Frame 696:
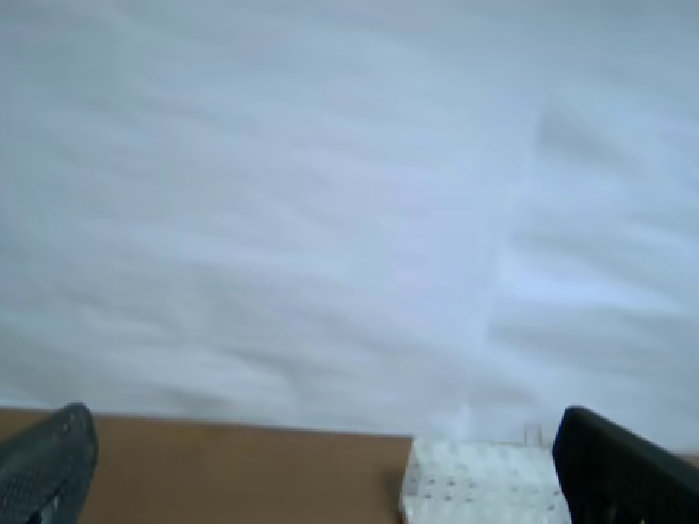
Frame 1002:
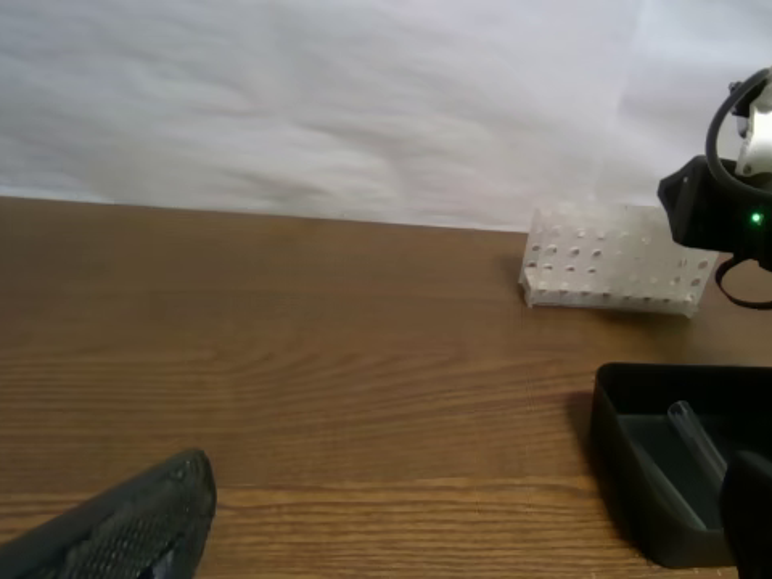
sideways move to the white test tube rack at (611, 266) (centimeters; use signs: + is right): 11.6
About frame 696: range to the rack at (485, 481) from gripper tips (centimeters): 44.5
